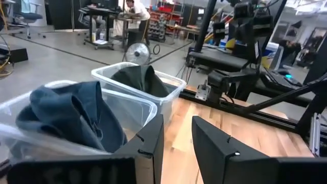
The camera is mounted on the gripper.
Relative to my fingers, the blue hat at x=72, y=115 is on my left.
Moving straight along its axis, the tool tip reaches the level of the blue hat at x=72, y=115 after 15.1 centimeters.
